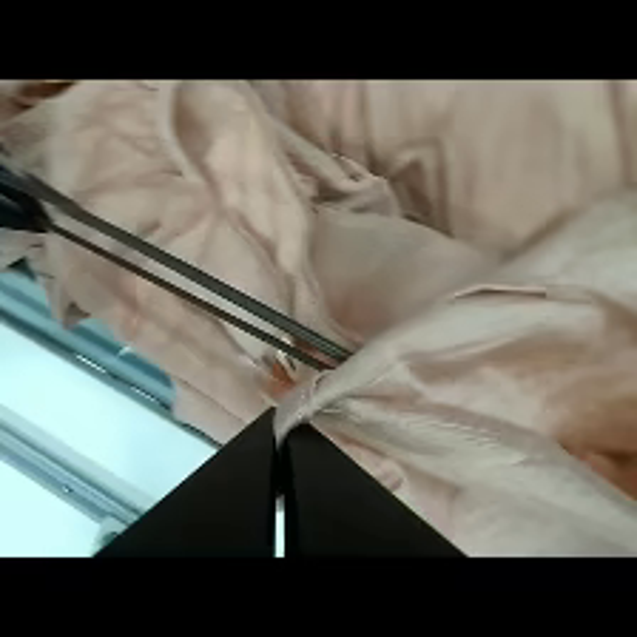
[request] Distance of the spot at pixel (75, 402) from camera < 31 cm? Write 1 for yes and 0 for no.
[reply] 0
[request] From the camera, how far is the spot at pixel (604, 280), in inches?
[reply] 13.7 in
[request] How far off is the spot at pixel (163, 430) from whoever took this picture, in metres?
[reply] 0.503 m
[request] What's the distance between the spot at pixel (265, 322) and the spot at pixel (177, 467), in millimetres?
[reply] 154 mm
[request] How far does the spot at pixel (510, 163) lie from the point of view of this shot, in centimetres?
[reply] 38.5 cm
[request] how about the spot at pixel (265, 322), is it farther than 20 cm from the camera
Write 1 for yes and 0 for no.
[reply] 1
